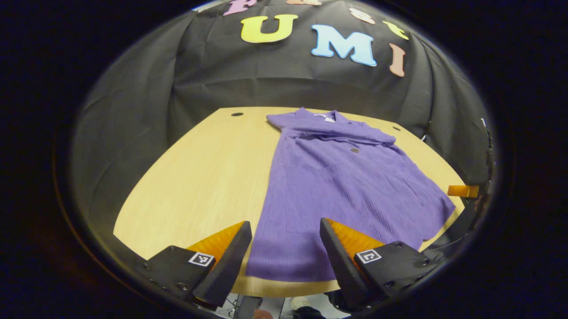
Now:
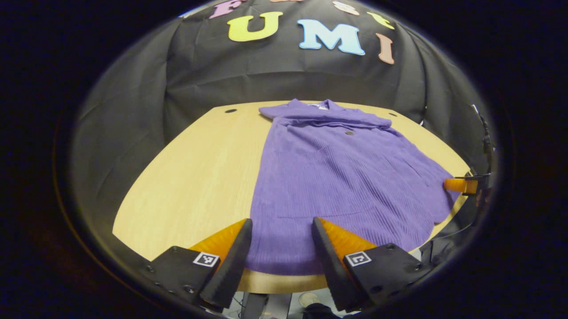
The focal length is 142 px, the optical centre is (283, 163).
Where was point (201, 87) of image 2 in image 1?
[208, 86]
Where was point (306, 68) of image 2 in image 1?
[316, 76]
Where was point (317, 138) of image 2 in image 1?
[325, 155]
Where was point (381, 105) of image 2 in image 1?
[386, 118]
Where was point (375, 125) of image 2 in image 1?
[379, 141]
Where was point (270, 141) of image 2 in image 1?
[279, 154]
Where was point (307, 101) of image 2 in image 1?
[314, 110]
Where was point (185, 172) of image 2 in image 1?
[192, 179]
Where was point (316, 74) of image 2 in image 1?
[325, 83]
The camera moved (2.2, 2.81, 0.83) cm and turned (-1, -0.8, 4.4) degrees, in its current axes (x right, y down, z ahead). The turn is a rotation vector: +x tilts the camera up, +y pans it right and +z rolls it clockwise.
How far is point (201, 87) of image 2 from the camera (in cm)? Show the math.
In image 1: (208, 86)
Lens distortion: too large to triangulate
Depth by eye ≈ 68.3 cm
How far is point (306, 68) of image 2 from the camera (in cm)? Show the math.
In image 1: (316, 76)
Lens distortion: too large to triangulate
Depth by eye ≈ 62.0 cm
